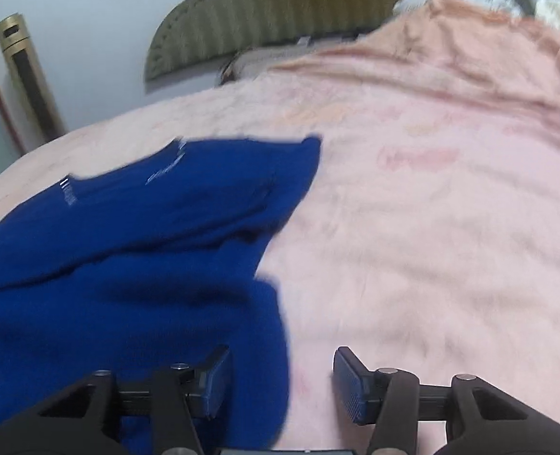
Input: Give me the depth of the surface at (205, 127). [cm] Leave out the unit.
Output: 52.2
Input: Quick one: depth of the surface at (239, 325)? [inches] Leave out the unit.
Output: 6.9
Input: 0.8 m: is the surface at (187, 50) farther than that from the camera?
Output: yes
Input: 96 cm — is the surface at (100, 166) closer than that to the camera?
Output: yes
